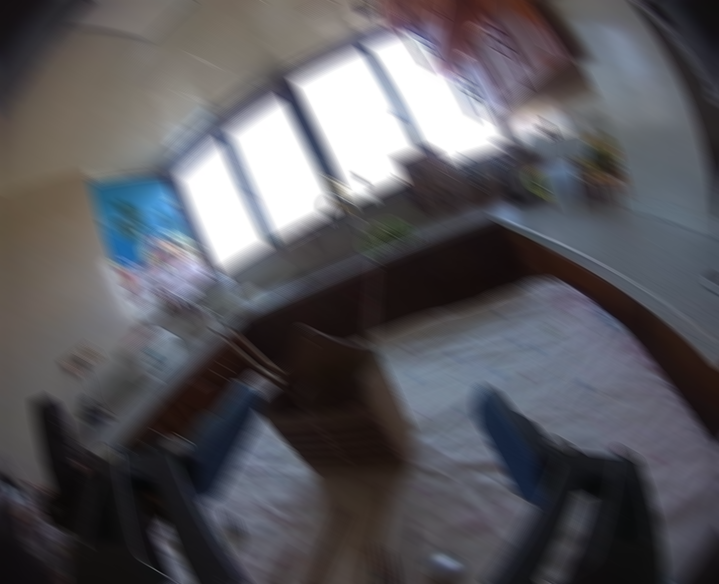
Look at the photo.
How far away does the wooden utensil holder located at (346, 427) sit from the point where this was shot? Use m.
0.274 meters, roughly.
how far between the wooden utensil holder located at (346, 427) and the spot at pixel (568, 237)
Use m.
That's roughly 0.647 meters.
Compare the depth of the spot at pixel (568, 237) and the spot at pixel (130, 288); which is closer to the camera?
Going with the spot at pixel (568, 237).
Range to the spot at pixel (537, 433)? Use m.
That's 0.072 meters.
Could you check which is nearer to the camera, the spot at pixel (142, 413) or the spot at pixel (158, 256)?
The spot at pixel (142, 413) sits closer.
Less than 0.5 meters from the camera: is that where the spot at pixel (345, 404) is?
Yes
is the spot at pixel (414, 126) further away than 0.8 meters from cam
Yes
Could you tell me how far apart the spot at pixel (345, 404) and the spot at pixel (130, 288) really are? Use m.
Roughly 1.914 meters.
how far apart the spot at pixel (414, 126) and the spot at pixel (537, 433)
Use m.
I'd say 1.999 meters.
